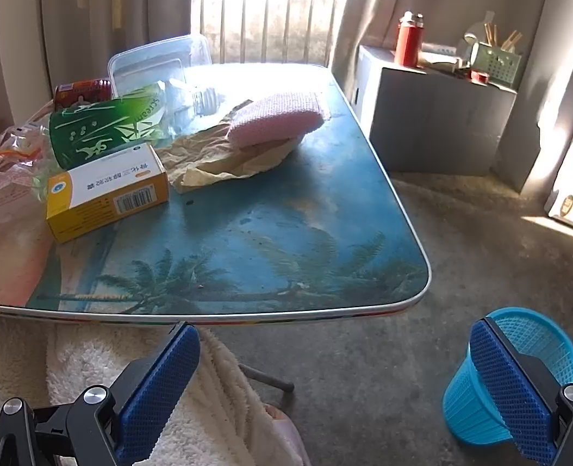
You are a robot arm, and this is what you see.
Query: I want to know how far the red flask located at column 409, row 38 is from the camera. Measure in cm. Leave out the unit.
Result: 88.4
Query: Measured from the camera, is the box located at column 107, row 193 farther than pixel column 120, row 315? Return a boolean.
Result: true
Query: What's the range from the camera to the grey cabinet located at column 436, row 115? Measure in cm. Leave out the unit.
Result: 102.5
